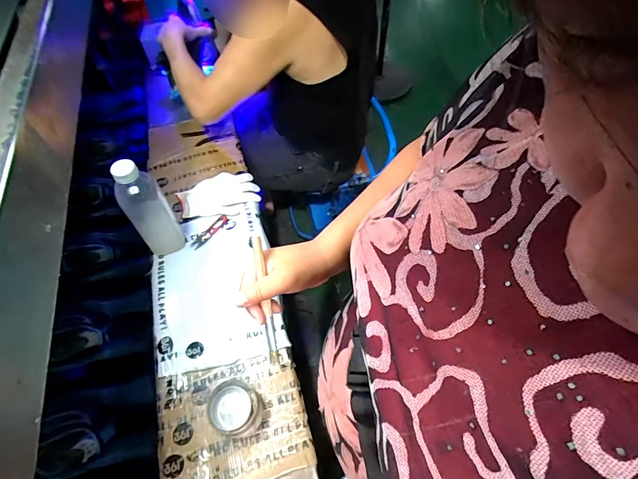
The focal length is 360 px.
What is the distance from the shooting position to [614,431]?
151 mm

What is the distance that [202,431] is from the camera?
2.041 feet

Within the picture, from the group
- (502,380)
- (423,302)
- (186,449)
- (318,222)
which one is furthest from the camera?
(318,222)

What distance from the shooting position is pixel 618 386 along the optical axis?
157 mm

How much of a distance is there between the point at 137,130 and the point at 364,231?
3.554 feet

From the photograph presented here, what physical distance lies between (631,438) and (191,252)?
2.622 feet

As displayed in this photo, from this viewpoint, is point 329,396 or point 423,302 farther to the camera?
point 329,396

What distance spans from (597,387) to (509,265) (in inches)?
2.82

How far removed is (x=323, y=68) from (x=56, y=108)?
0.542 m

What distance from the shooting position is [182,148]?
3.371ft

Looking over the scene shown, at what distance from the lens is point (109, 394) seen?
707mm

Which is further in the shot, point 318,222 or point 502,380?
point 318,222

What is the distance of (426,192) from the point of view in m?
0.266

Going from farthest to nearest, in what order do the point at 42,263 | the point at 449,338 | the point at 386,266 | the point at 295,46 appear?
1. the point at 295,46
2. the point at 42,263
3. the point at 386,266
4. the point at 449,338

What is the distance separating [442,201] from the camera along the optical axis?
253 millimetres

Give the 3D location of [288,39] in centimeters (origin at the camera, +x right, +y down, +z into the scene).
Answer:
(-6.6, -43.5, 79.0)

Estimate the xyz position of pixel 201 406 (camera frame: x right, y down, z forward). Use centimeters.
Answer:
(-20.8, 29.4, 64.2)

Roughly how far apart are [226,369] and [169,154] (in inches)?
24.60

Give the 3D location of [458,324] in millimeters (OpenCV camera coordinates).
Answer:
(84, 51, 219)

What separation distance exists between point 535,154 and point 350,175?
104.8cm

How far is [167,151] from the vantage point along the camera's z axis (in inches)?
39.88

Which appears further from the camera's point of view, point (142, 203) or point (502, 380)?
point (142, 203)

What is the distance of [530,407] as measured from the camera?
7.01 inches
